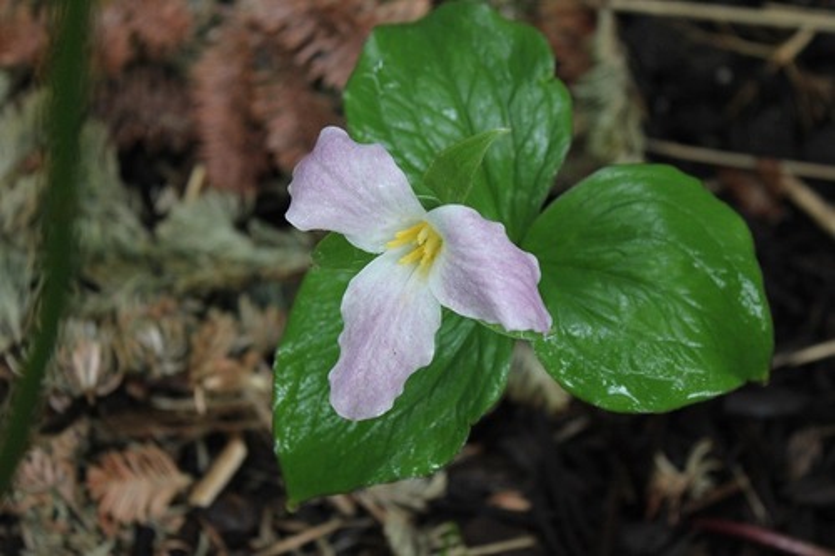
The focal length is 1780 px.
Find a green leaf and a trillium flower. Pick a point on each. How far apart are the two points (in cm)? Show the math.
Green leaf: pixel (391, 433), depth ≈ 55.6 cm
Trillium flower: pixel (404, 271), depth ≈ 52.3 cm
Difference across the image ≈ 5.1 cm
Depth difference = 55.6 - 52.3 = 3.3 cm
Distance = √(difference across the image² + depth difference²) = √(5.1² + 3.3²) = 6.1 cm
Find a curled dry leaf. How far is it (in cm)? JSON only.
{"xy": [134, 485], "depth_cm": 65.7}
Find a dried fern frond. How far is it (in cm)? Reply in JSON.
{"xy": [229, 112], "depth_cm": 73.4}
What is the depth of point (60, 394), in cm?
66.5
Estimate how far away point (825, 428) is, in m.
0.737
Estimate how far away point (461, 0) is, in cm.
59.9
